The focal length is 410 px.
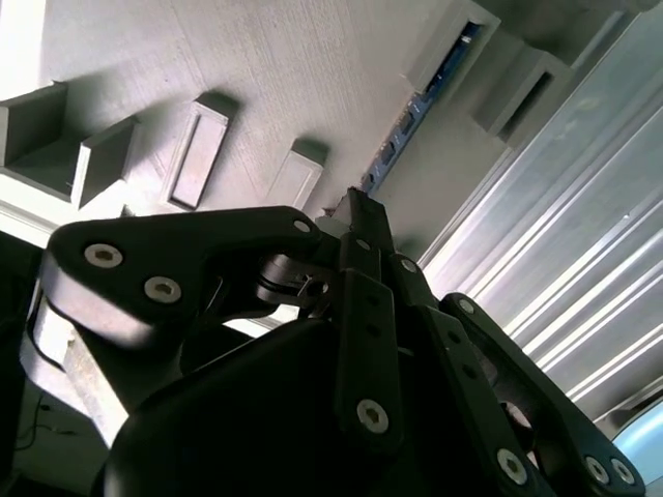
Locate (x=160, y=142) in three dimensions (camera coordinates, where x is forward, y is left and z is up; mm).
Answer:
(199, 83, 50)

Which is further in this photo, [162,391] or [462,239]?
[462,239]

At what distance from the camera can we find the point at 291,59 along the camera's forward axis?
0.576ft

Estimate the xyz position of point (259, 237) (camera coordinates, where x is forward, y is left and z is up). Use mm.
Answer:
(104, 18, 2)

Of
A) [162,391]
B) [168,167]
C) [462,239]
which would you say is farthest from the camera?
[462,239]

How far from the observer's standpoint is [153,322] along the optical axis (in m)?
0.07

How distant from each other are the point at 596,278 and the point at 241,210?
8.65 inches

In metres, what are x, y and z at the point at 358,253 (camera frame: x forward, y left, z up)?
(0.119, -0.008, -0.002)

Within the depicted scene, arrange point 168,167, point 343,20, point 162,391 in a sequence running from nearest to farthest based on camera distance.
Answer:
1. point 162,391
2. point 343,20
3. point 168,167

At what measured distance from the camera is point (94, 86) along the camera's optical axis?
186mm

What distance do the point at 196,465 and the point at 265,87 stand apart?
16.2 centimetres

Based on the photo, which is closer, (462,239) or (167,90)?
(167,90)

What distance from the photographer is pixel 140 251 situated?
8.1 centimetres

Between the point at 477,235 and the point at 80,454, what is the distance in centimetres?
198.7

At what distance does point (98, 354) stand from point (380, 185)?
0.14 m

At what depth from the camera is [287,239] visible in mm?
109

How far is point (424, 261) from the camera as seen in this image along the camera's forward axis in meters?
0.23

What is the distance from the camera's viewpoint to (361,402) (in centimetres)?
6.8

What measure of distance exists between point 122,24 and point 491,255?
212 mm

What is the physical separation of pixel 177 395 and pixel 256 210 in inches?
2.36

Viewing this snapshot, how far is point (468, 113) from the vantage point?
18.4 centimetres

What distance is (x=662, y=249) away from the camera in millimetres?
224

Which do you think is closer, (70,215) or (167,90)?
(167,90)
